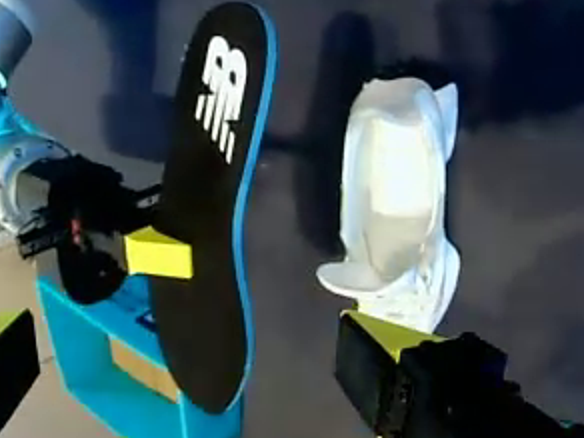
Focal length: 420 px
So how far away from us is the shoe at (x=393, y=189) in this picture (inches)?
16.2
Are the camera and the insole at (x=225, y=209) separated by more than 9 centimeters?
yes
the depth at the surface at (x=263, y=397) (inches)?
25.7
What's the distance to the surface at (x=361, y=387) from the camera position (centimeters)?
10.1
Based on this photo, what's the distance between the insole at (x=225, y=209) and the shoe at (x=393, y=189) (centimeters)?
24.3
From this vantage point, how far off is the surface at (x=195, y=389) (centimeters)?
27.3
